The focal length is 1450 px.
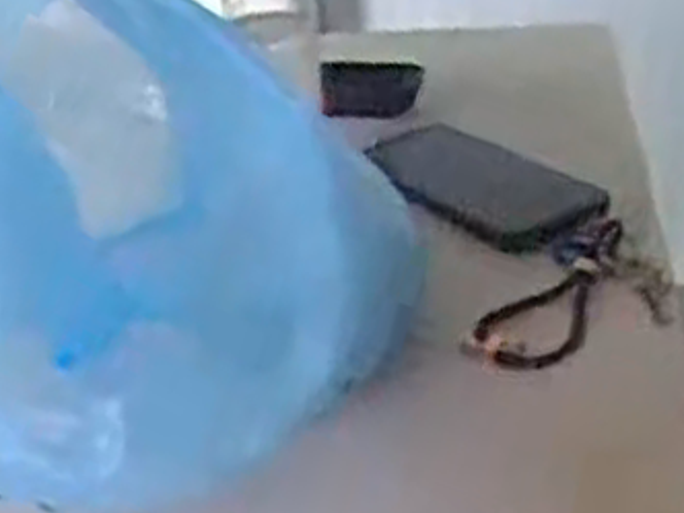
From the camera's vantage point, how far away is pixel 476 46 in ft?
4.50

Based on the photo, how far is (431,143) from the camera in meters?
0.89

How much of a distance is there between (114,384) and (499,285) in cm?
27.3

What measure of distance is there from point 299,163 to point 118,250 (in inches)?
3.64

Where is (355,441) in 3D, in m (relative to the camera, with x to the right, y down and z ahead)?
(0.006, 0.083, 0.646)

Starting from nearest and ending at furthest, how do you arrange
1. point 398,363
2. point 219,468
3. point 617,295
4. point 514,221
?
point 219,468 < point 398,363 < point 617,295 < point 514,221

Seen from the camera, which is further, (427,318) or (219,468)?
(427,318)

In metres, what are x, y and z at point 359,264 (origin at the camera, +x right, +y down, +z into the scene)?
(0.008, 0.004, 0.688)

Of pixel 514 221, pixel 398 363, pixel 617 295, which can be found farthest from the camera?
pixel 514 221

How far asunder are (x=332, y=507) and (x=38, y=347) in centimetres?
14.2

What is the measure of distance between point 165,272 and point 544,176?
35.0cm

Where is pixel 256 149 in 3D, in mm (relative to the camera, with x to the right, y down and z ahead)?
(-38, -47, 639)

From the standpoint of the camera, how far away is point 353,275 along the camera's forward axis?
0.69m

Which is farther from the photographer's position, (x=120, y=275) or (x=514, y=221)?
(x=514, y=221)

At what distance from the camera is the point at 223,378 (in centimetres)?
62.1

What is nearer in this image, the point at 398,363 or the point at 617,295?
the point at 398,363

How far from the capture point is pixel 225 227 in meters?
0.63

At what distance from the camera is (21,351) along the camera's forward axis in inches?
23.56

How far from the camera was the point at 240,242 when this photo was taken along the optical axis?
0.63 m

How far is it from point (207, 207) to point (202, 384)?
0.08 m

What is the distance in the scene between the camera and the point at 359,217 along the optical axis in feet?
2.26

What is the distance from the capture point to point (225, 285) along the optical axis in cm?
62.8
